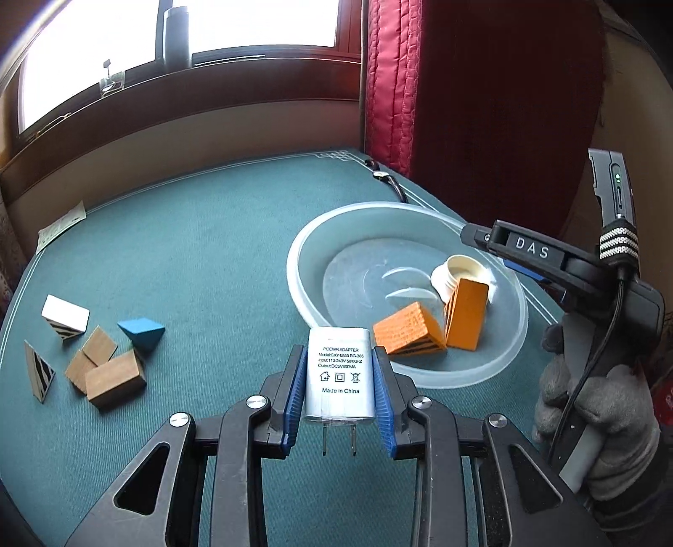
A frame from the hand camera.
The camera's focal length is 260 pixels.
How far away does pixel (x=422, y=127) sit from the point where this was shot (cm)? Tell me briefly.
The z-distance from the camera to pixel (x=422, y=127) is 38.8 centimeters.

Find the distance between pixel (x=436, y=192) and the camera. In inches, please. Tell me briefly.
In this image, the depth of pixel (x=436, y=192) is roughly 19.3 inches.

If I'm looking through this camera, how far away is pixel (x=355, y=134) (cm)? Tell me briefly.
Seen from the camera, pixel (x=355, y=134) lies at a depth of 59.1 centimeters.

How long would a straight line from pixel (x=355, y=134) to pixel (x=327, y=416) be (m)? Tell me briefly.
distance from pixel (x=355, y=134) to pixel (x=327, y=416) is roughly 0.670 meters

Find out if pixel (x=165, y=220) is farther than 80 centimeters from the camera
no

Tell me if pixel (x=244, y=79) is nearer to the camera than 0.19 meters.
no

